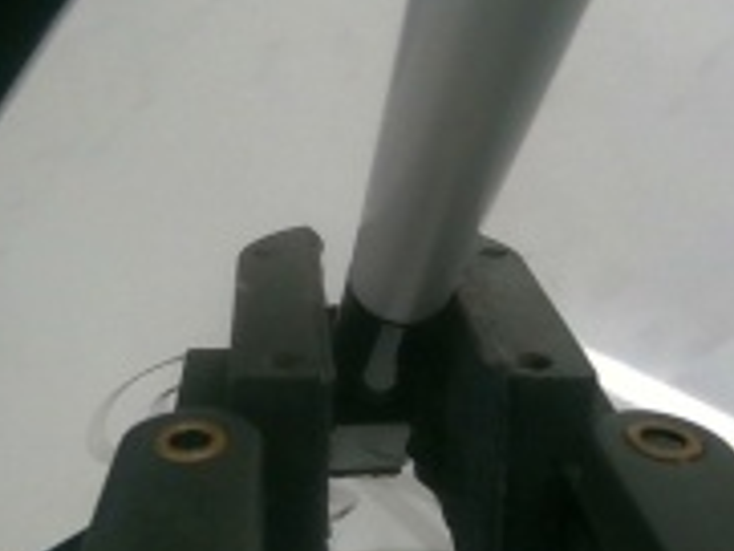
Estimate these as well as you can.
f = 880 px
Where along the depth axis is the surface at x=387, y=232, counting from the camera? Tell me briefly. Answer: About 3.3 in from the camera.
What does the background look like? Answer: It is a pale grey, mostly plain surface.
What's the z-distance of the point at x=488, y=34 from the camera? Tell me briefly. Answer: The point at x=488, y=34 sits about 2.4 in away.
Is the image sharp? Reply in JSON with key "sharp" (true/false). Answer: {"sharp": false}
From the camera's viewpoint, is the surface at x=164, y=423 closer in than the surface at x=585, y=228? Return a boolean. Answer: true
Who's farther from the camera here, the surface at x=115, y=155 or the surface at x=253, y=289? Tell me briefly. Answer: The surface at x=115, y=155.
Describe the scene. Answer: A dark gripper with two jaws reaches in from the bottom of the view. Between the jaws is a smooth grey cylinder with a dark lower end, rising out of the top of the frame. Behind them is a pale, mostly plain surface with a few faint curved lines near the gripper.
